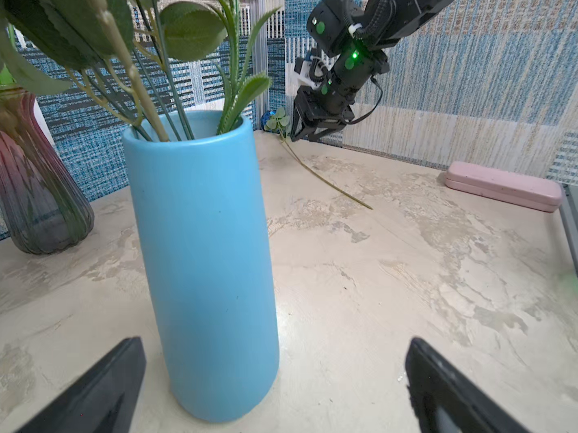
To centre the pink case at pixel (502, 187) in the shot, which way should the camera pan, left or right?
Answer:
Right.
Which way does the pink case at pixel (502, 187) travel if it's shoved inward, toward the photo's middle, left or right?
Answer:
Left.
